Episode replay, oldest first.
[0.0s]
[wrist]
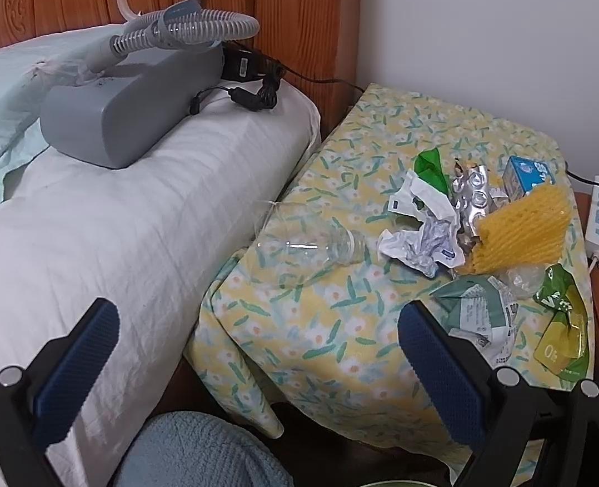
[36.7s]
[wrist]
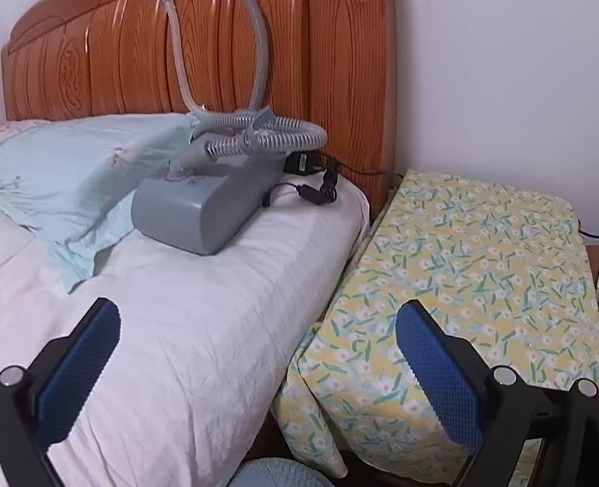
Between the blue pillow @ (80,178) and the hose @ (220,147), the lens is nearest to the hose.
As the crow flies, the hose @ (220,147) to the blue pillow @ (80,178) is 0.25m.
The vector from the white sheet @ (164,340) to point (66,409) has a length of 0.27m.
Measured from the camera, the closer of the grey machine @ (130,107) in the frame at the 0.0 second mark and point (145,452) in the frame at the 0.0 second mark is point (145,452) in the frame at the 0.0 second mark.
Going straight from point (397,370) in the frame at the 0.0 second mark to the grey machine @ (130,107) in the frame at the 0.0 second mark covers 0.35m.
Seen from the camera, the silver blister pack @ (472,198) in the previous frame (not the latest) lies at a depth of 0.29m.
